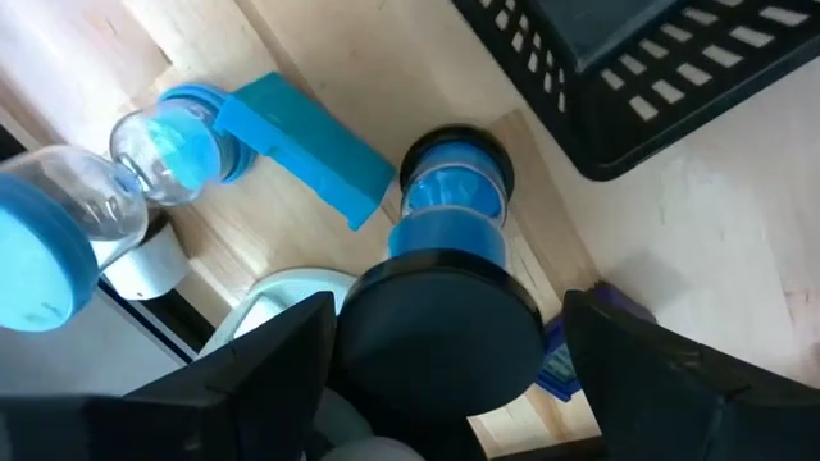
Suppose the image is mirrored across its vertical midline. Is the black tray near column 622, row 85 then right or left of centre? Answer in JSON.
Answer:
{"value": "left"}
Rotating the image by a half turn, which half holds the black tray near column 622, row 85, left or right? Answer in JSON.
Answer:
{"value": "left"}
